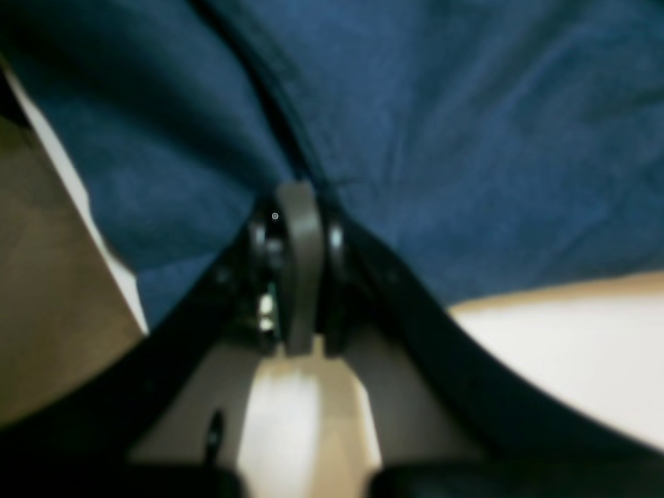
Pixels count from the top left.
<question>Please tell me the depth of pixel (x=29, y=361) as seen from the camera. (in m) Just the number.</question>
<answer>0.943</answer>
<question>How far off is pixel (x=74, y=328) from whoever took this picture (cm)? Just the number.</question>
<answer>92.5</answer>
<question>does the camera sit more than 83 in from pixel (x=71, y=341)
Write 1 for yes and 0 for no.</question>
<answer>0</answer>
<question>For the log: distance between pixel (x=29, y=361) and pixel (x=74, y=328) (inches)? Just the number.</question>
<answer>6.0</answer>
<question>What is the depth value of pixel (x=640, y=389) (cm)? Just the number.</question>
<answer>14.2</answer>
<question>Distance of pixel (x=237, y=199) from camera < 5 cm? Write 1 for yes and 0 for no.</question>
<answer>0</answer>
